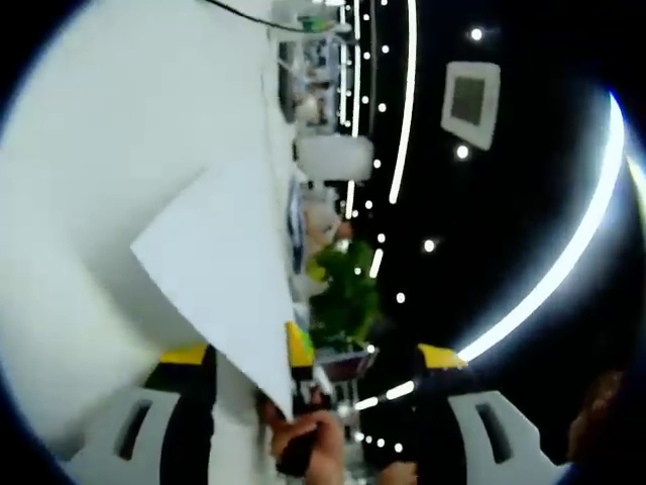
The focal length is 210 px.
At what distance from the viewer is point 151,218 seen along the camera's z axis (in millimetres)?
72

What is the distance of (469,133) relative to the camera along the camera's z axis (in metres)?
1.708

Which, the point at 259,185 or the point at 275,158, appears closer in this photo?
the point at 259,185

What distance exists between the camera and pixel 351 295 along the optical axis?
0.562 metres

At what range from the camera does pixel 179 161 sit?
0.295 ft

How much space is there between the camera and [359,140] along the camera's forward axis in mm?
4778

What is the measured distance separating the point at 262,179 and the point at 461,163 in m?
2.955

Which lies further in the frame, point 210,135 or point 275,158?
point 275,158

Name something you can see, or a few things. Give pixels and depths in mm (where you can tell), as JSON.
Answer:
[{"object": "white table", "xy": [91, 152]}, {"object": "white box", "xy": [333, 157], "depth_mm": 4908}, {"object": "green plant", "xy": [343, 293], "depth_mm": 548}]

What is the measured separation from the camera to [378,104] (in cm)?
423.9

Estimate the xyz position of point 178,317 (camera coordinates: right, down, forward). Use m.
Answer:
(-0.073, 0.034, 0.089)

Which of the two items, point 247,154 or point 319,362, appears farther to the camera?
point 319,362

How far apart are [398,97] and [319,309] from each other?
15.590ft

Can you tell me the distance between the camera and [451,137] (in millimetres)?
2304

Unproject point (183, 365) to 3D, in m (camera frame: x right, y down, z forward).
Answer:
(-0.061, 0.051, 0.072)

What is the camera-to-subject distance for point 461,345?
93.86 inches

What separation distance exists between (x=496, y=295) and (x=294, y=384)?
2.672m

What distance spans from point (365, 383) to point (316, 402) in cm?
575.5
